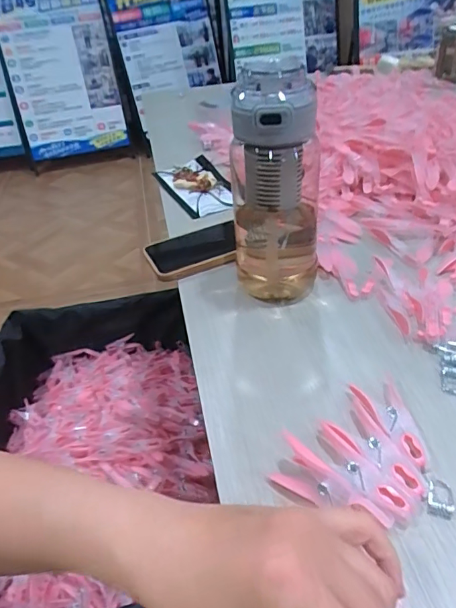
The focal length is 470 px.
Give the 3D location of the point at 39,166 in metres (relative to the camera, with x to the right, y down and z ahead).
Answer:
(-1.025, -0.751, 2.579)

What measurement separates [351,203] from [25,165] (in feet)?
8.103

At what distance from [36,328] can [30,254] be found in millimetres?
1033

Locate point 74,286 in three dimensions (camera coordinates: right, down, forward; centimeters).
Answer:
(-59.2, -6.9, 182.8)

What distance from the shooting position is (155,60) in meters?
2.333

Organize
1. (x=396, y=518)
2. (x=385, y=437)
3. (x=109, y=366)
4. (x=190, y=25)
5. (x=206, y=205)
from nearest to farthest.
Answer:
(x=396, y=518)
(x=385, y=437)
(x=206, y=205)
(x=109, y=366)
(x=190, y=25)

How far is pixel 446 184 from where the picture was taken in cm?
54.0

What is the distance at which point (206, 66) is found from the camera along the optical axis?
2461mm

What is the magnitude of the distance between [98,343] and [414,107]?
840 mm

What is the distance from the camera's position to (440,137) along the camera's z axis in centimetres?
59.6

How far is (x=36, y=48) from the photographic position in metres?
2.327

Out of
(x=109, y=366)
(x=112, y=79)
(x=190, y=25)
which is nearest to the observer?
(x=109, y=366)

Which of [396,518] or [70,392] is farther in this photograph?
[70,392]

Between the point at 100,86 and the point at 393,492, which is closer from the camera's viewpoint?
the point at 393,492

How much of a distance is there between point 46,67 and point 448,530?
2730 mm

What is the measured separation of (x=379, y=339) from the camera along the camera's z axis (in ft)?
1.388

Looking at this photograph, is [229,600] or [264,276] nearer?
[229,600]

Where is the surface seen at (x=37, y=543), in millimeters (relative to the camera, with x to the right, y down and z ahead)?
(-103, 130, 257)

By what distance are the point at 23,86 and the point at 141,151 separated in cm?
72.6

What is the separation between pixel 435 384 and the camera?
379 mm

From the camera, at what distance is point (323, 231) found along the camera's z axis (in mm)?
546

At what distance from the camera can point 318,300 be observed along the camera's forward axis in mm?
470

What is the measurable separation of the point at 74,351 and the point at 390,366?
88.4cm
